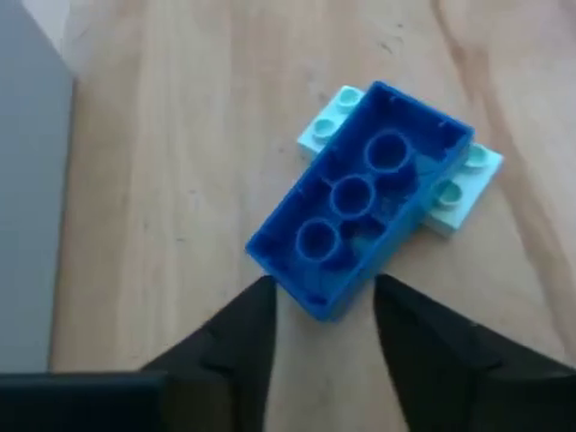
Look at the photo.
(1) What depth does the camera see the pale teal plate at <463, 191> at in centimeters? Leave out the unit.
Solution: 12.0
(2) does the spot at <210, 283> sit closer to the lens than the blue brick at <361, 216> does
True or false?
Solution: False.
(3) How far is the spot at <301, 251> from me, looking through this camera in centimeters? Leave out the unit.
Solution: 10.7
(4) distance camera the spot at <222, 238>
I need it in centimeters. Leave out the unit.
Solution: 14.3
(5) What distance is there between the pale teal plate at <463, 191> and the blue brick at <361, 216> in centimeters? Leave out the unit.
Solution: 3.8
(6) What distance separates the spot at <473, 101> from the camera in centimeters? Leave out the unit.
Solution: 15.0
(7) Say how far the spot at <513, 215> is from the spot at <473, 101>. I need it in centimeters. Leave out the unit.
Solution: 4.9
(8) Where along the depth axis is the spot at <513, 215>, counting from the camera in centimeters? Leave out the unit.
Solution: 12.8
